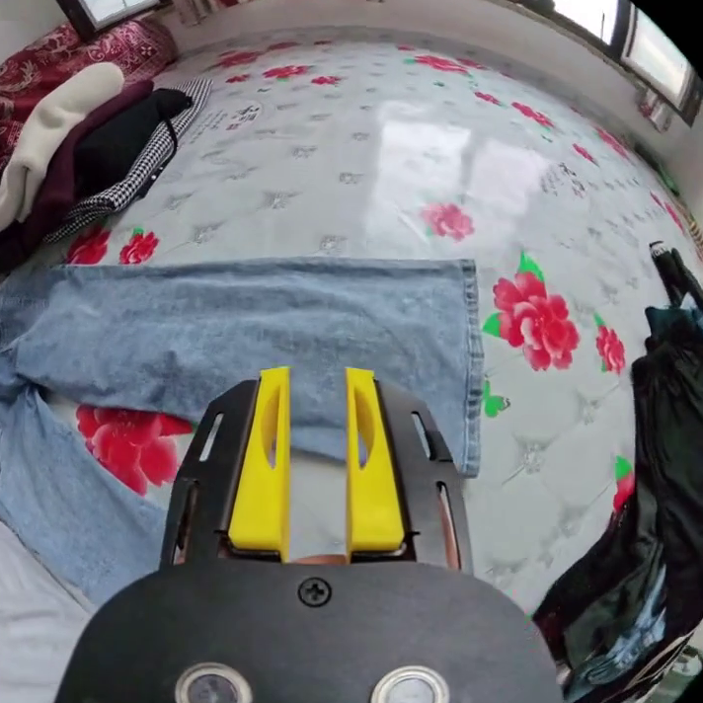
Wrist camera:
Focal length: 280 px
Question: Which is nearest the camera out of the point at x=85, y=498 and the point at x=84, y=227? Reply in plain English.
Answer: Looking at the point at x=85, y=498 and the point at x=84, y=227, what sits nearer the lens is the point at x=85, y=498.

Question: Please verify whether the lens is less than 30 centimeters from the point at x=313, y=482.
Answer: Yes.

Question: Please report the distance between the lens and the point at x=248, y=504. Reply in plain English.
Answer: From the viewpoint of this photo, the point at x=248, y=504 is 6.0 centimeters away.

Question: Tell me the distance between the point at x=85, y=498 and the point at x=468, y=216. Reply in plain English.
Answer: The estimated distance from the point at x=468, y=216 to the point at x=85, y=498 is 60.9 centimeters.

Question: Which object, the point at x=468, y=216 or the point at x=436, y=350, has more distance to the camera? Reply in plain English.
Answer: As for the point at x=468, y=216 and the point at x=436, y=350, the farther away is the point at x=468, y=216.

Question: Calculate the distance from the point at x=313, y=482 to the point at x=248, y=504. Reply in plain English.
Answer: The actual distance between the point at x=313, y=482 and the point at x=248, y=504 is close to 18.7 centimeters.

